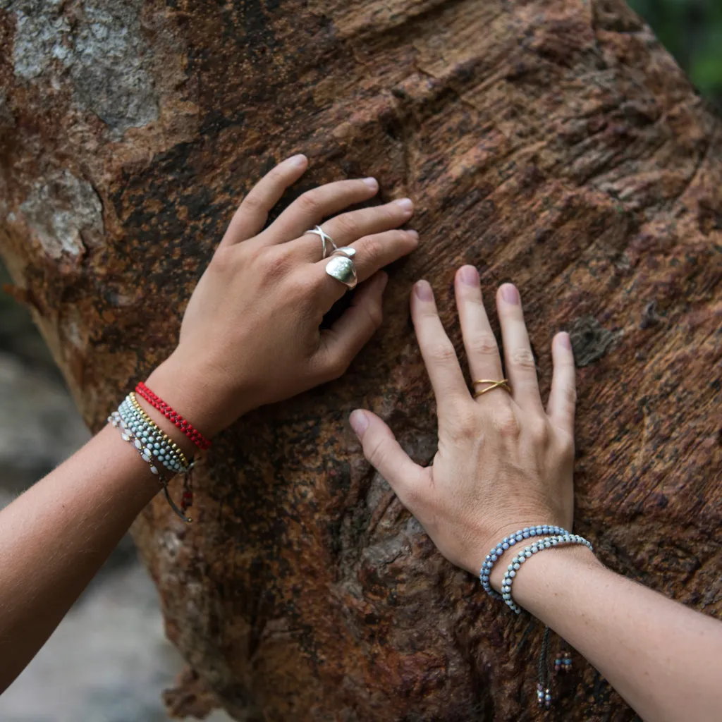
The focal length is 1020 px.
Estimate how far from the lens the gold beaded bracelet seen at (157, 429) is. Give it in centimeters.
60.9 cm
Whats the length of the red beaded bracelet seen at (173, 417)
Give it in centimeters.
5.7 cm
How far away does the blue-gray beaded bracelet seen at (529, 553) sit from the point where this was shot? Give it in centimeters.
56.7 cm
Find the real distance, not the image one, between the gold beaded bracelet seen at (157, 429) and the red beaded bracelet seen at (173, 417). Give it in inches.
0.5 in
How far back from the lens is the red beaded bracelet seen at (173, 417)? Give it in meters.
0.610 m
